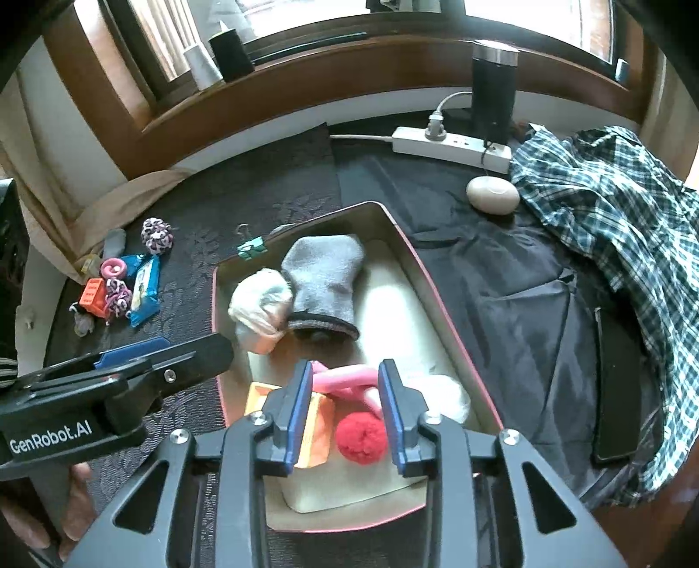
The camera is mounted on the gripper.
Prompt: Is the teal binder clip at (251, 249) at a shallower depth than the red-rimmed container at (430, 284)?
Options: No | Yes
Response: No

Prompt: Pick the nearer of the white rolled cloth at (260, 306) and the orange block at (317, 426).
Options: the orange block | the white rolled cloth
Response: the orange block

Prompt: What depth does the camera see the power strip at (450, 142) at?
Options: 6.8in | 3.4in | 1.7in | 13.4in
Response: 13.4in

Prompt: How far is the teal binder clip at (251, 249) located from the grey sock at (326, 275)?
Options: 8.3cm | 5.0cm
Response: 8.3cm

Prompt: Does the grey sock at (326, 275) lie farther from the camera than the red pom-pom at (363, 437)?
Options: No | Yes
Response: Yes

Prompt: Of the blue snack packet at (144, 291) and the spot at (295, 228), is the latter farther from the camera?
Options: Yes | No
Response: No

